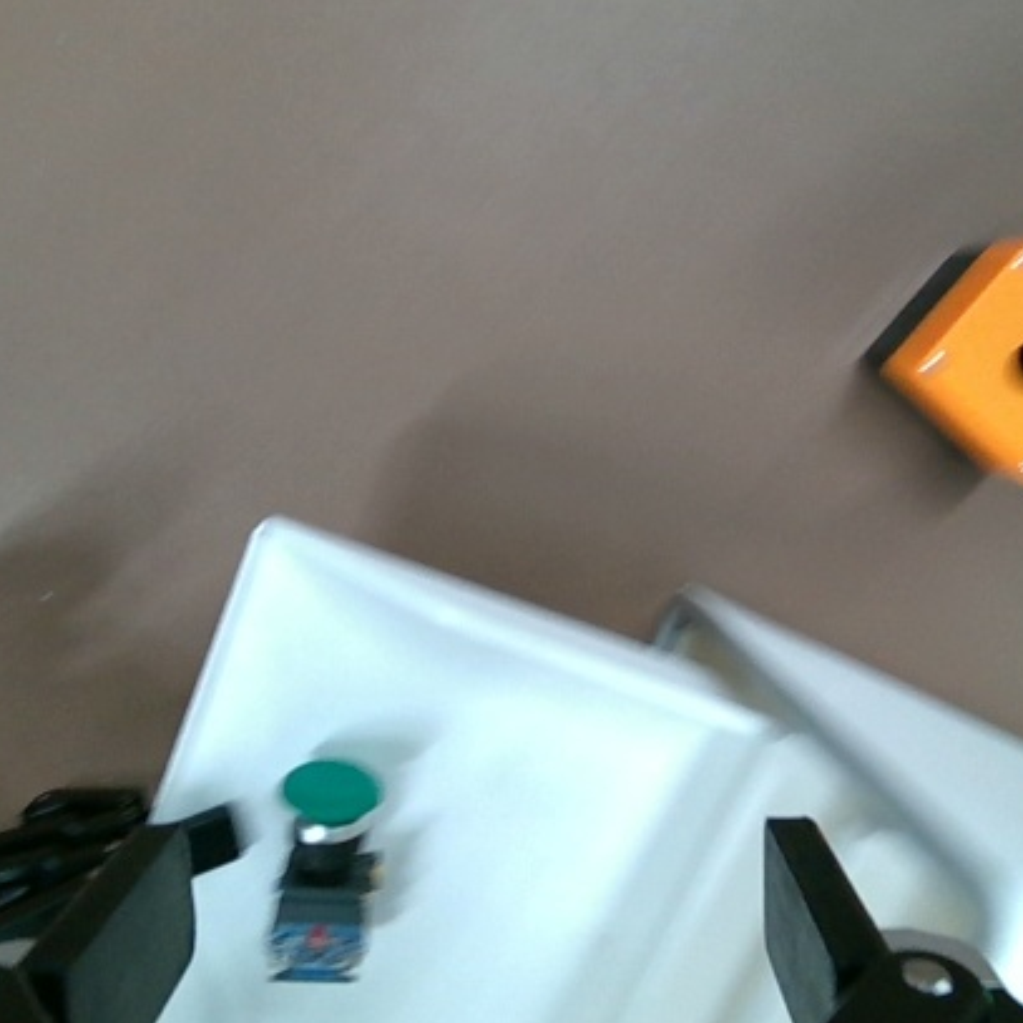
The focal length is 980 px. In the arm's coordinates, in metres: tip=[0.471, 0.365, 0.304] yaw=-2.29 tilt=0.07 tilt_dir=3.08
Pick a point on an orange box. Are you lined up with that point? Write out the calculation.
Orange box: at (1014, 353)
Going straight down, the gripper lands at: (483, 499)
Gap right in the image ≈ 0.225 m
Gap up in the image ≈ 0.068 m
Image right, in the arm's axes = (cos(yaw), sin(yaw)) = (cos(-2.29), sin(-2.29)) = (-0.659, -0.752)
Image up, in the arm's axes = (-sin(yaw), cos(yaw)) = (0.752, -0.659)
Move = gap right * image right + gap up * image up = 0.225 * (-0.659, -0.752) + 0.068 * (0.752, -0.659) = (-0.097, -0.214) m
Goal = tip + move = (0.471, 0.365) + (-0.097, -0.214) = (0.374, 0.151) m
Length of the move = sqrt((-0.097)^2 + (-0.214)^2) = 0.235 m
Lined up (within 0.02 m)? 0.235 >= 0.02, so no
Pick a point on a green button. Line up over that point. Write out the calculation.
Green button: at (330, 793)
Going straight down, the gripper lands at: (483, 499)
Gap right in the image ≈ -0.061 m
Gap up in the image ≈ -0.092 m
Image right, in the arm's axes = (cos(yaw), sin(yaw)) = (cos(-2.29), sin(-2.29)) = (-0.659, -0.752)
Image up, in the arm's axes = (-sin(yaw), cos(yaw)) = (0.752, -0.659)
Move = gap right * image right + gap up * image up = -0.061 * (-0.659, -0.752) + (-0.092) * (0.752, -0.659) = (-0.029, 0.106) m
Goal = tip + move = (0.471, 0.365) + (-0.029, 0.106) = (0.442, 0.471) m
Length of the move = sqrt((-0.029)^2 + 0.106^2) = 0.110 m
Lined up before moving (within 0.02 m)? 0.110 >= 0.02, so no
